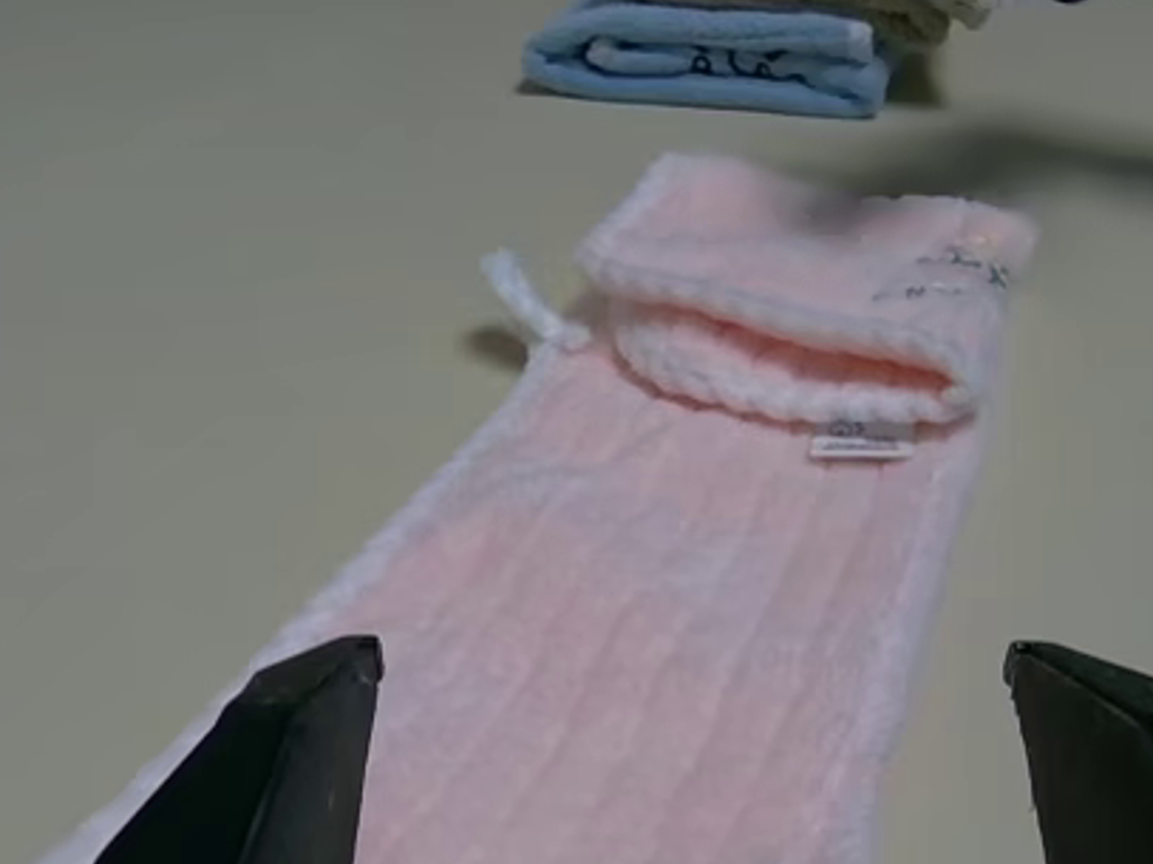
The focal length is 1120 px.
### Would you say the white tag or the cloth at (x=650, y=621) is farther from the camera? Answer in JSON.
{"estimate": "white tag"}

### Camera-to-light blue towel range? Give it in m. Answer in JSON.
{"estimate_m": 0.522}

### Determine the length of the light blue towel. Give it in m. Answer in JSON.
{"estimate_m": 0.162}

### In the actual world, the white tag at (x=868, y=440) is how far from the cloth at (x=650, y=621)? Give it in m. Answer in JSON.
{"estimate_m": 0.091}

